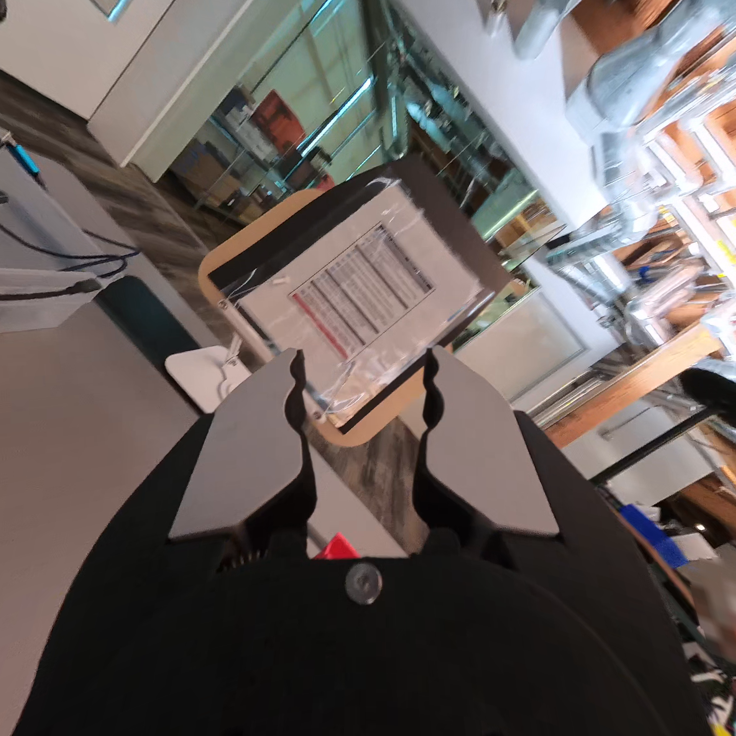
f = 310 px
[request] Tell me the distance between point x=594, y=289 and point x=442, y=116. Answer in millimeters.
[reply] 2664 millimeters.
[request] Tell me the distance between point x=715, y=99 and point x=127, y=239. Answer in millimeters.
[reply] 2863 millimeters.
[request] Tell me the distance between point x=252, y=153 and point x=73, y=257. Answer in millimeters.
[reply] 3422 millimeters.
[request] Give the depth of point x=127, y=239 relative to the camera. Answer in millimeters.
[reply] 582 millimeters.
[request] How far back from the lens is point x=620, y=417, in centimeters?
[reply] 450.4 centimeters.
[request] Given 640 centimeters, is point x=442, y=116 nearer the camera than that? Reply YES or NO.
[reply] YES.
